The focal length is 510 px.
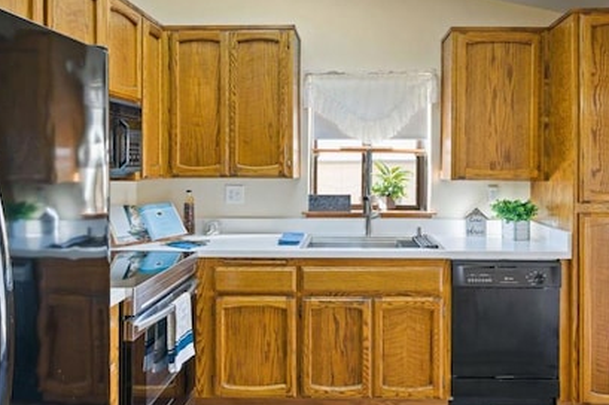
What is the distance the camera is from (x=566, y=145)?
2684 millimetres

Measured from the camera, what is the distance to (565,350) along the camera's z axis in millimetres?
2709

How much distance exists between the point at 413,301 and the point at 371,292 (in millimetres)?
229

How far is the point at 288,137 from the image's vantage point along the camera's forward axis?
3077mm

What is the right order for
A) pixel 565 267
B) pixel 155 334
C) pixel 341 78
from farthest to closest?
pixel 341 78 → pixel 565 267 → pixel 155 334

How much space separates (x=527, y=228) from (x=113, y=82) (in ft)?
8.06

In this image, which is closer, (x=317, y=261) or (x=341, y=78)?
(x=317, y=261)

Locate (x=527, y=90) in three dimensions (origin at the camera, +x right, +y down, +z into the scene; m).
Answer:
(1.33, -0.67, 2.92)

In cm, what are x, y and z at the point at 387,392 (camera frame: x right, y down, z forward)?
(46, 102, 281)

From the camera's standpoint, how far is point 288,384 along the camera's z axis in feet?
9.37

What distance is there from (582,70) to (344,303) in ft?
5.80

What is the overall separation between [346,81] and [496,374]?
1988 millimetres

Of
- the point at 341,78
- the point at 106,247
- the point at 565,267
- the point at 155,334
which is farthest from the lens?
the point at 341,78

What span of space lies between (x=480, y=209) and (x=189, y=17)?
2.33m

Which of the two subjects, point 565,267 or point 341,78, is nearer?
point 565,267

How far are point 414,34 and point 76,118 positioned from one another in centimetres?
255

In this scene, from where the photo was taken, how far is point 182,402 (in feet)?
8.64

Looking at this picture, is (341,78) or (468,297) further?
(341,78)

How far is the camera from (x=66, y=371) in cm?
130

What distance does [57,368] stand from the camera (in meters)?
1.26

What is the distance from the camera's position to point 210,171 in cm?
315

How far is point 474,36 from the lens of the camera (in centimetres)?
294

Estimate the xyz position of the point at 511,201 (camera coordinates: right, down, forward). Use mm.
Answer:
(1303, -6, 3133)
